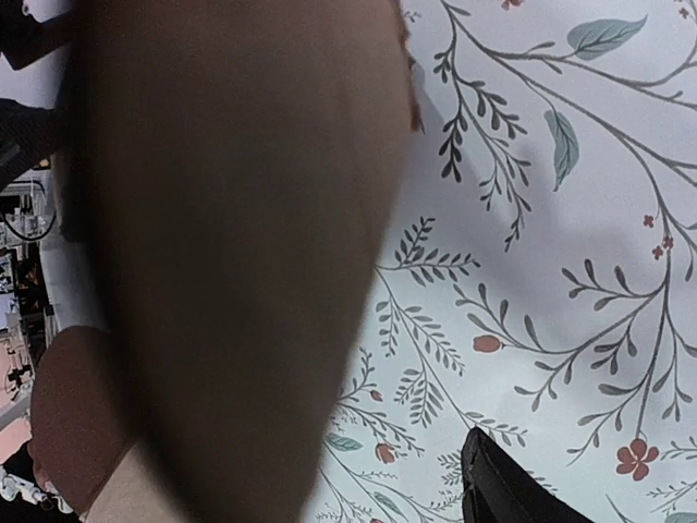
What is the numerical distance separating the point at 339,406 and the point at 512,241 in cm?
11.8

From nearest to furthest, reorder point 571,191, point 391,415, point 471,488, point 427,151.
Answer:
point 471,488
point 571,191
point 427,151
point 391,415

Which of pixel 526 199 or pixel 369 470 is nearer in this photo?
pixel 526 199

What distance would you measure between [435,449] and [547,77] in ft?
0.519

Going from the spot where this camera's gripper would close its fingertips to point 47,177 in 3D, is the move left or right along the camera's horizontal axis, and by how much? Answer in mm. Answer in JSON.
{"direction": "left", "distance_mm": 693}

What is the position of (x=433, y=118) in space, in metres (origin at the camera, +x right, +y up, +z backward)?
(0.033, 0.055, -0.136)

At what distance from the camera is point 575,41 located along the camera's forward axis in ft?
0.325

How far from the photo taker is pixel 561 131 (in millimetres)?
108

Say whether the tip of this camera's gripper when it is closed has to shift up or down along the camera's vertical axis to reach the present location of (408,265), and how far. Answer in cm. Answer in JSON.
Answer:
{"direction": "up", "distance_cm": 5.0}

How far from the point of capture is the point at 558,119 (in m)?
0.108

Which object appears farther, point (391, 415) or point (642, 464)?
point (391, 415)

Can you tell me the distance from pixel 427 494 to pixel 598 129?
0.173 m

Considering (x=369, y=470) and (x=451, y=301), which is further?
(x=369, y=470)

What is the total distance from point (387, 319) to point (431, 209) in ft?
0.167

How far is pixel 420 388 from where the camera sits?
0.151 metres

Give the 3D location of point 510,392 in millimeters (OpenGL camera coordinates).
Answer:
(62, -52, -128)

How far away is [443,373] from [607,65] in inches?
5.24

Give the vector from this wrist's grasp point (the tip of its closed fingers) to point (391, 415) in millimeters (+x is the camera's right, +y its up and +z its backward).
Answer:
(18, -20, -69)

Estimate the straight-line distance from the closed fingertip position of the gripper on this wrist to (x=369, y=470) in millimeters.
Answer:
99

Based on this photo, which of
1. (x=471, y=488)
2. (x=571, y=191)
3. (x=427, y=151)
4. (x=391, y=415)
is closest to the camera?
(x=471, y=488)

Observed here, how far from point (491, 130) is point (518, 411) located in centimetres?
10.7

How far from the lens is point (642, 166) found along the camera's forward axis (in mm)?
93

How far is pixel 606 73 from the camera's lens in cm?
9.5

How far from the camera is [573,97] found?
0.340 ft

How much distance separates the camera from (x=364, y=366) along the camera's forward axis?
0.551 ft

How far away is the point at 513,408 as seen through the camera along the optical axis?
0.128 meters

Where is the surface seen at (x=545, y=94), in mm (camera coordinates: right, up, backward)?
(68, 58, -109)
